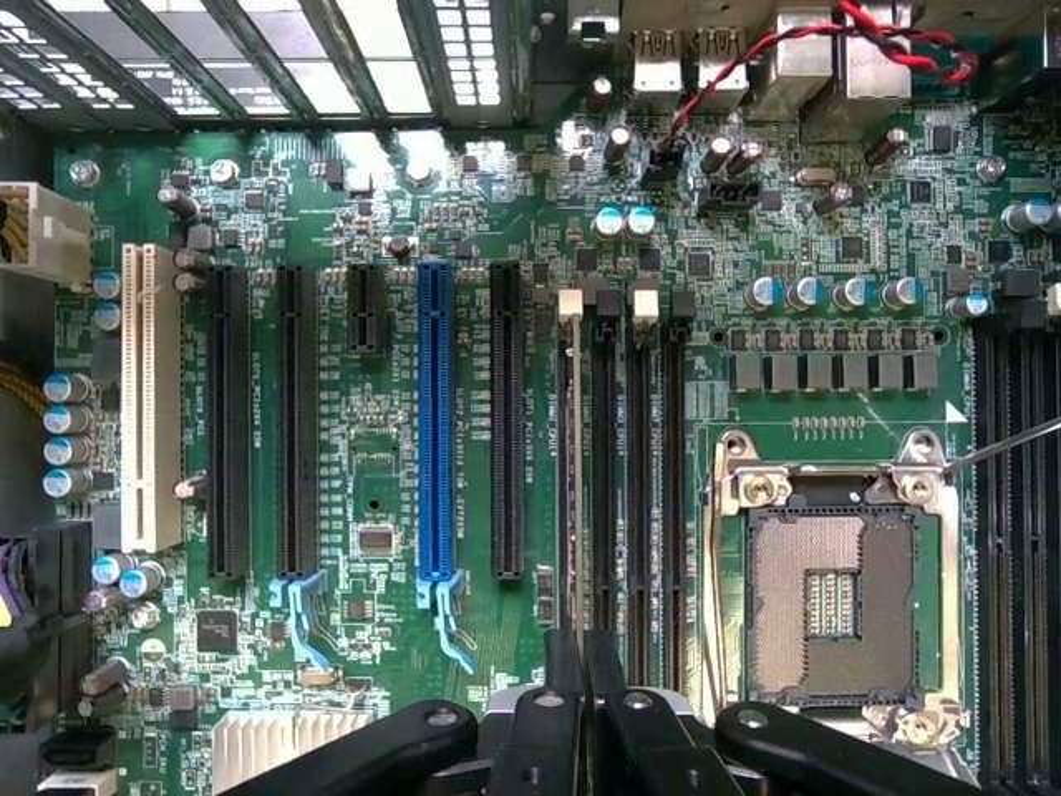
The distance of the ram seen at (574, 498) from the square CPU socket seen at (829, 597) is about 8.2 centimetres.
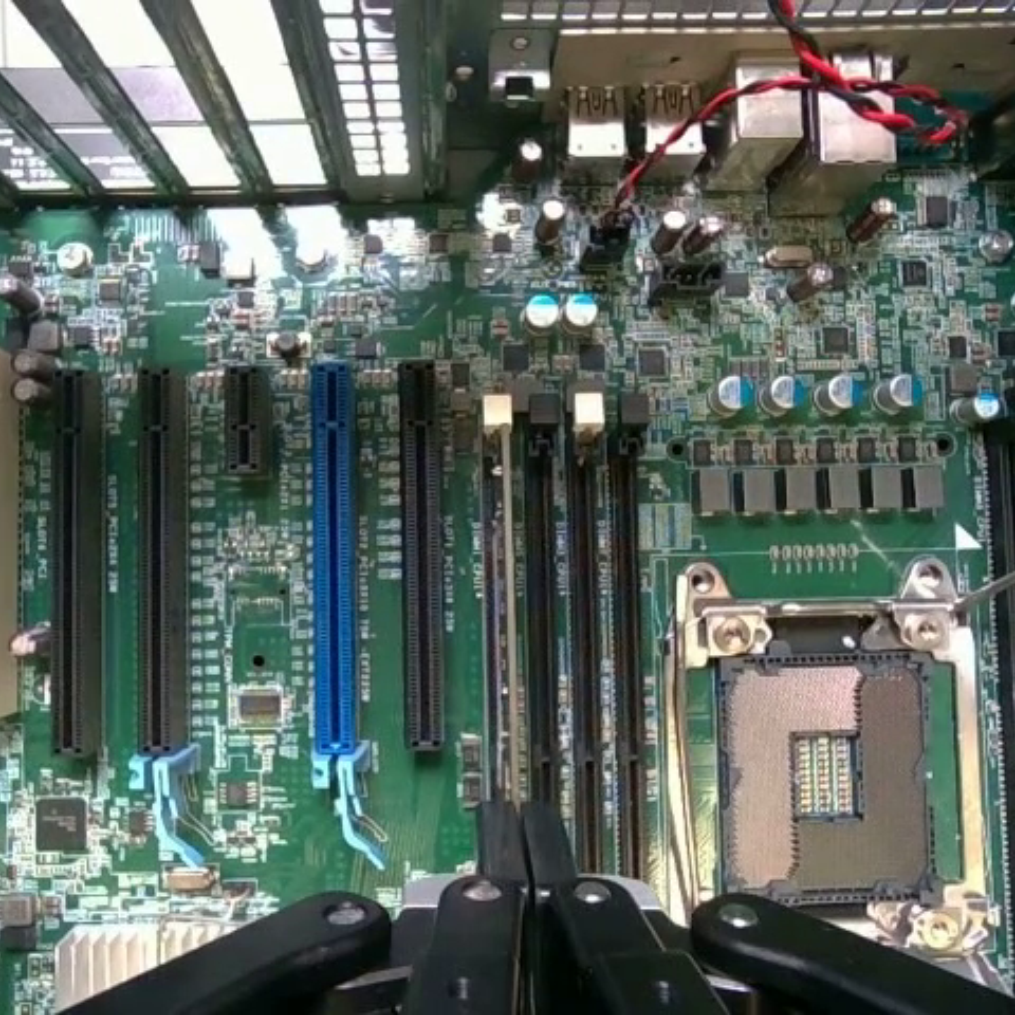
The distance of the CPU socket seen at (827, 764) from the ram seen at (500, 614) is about 8.7 centimetres.
